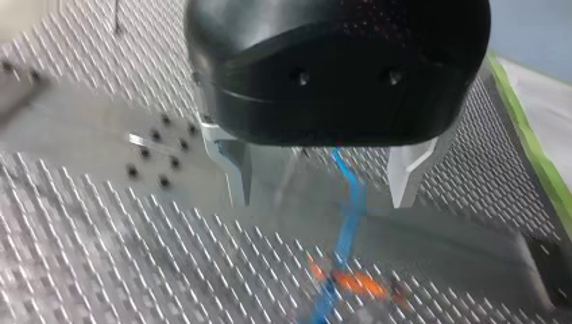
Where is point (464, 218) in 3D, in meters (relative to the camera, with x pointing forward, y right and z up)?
(0.502, 0.214, -0.057)

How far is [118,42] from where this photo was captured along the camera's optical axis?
0.547m

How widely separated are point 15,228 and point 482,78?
2.850 feet

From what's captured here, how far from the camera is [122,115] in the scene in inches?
17.62

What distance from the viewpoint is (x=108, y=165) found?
39.2cm

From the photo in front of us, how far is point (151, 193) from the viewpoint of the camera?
1.258 feet

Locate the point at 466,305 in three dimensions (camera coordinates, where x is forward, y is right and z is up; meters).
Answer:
(0.399, 0.171, -0.130)

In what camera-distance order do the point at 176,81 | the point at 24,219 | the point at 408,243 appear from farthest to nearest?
the point at 176,81, the point at 408,243, the point at 24,219

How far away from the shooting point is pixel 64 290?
0.296 meters

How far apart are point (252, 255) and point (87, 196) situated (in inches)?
6.05

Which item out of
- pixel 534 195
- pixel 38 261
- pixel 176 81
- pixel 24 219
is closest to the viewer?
pixel 38 261

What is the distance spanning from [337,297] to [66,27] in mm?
477

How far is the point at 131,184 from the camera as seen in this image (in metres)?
0.384

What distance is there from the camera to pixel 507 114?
0.781 m

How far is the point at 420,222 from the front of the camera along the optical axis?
1.545 ft

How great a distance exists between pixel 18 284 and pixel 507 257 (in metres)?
0.478

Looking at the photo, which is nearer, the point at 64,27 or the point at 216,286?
the point at 216,286

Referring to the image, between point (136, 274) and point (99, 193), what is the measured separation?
0.296ft

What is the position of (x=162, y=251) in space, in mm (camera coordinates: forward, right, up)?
(342, -106, -67)

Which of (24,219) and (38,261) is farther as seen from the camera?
(24,219)

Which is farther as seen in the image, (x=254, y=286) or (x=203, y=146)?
(x=203, y=146)

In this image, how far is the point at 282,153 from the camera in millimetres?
486

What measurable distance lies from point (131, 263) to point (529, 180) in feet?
1.877
